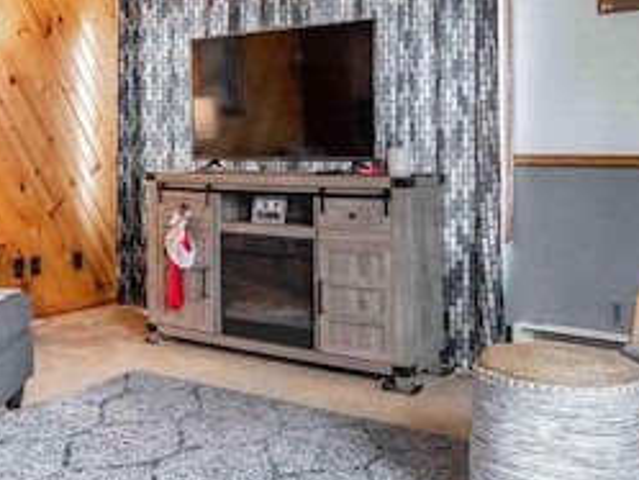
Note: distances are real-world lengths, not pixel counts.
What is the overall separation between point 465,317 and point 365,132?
103 cm

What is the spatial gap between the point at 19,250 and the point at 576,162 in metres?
3.21

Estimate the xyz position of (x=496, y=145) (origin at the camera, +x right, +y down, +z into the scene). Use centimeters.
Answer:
(83, -46, 377)

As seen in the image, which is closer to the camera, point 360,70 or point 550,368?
point 550,368

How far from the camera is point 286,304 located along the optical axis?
157 inches

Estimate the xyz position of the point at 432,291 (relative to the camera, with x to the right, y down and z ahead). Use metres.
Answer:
(0.52, 0.23, 3.82)

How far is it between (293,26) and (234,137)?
71 cm

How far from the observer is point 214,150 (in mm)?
4570

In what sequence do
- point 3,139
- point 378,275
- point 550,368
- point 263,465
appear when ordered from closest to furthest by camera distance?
point 550,368 → point 263,465 → point 378,275 → point 3,139

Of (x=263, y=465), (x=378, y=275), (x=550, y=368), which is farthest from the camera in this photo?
(x=378, y=275)

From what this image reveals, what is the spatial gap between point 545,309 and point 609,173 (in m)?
0.70

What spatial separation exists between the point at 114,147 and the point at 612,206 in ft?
10.6

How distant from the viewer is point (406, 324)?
11.8 ft

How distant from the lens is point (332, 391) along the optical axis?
141 inches

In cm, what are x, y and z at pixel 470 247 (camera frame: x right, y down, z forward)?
(72, 2, 388)

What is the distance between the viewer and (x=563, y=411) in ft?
7.04

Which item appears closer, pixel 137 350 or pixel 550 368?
pixel 550 368

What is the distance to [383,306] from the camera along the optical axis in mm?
3623

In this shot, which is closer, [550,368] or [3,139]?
[550,368]

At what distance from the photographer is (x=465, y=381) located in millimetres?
3751

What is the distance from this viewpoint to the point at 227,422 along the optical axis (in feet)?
10.2

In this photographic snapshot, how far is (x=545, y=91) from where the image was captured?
3.75 meters

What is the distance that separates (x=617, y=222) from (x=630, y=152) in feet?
1.03
